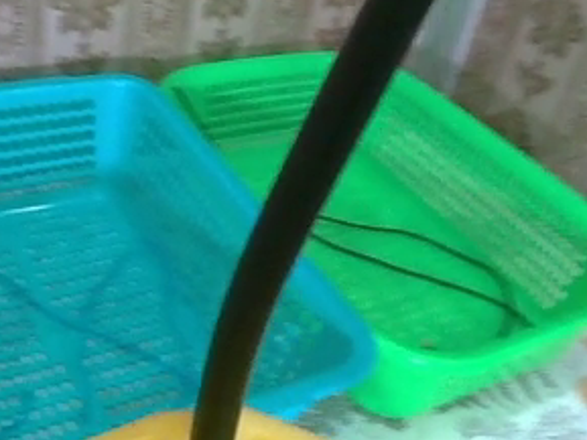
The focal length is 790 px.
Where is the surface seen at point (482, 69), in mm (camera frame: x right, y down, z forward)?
(207, -168, 898)

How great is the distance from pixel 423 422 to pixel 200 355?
0.159 m

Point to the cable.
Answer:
[388,19]

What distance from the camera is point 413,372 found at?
485mm

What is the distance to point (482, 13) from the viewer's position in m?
0.877

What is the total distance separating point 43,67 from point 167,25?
121 mm

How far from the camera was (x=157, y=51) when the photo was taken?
0.712 metres

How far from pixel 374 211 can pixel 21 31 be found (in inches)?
13.93

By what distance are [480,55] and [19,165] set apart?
52.2 cm

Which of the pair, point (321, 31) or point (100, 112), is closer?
point (100, 112)

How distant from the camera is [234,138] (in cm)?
75.9

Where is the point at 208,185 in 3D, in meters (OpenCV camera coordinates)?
(-0.063, -0.026, 0.573)

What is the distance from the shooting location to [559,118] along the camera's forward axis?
0.834 meters

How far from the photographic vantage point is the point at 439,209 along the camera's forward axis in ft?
2.466

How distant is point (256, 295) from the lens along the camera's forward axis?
0.061 metres

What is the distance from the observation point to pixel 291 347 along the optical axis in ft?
1.648

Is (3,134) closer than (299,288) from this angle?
No

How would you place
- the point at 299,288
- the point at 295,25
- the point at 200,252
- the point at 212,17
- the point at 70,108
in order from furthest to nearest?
1. the point at 295,25
2. the point at 212,17
3. the point at 70,108
4. the point at 200,252
5. the point at 299,288
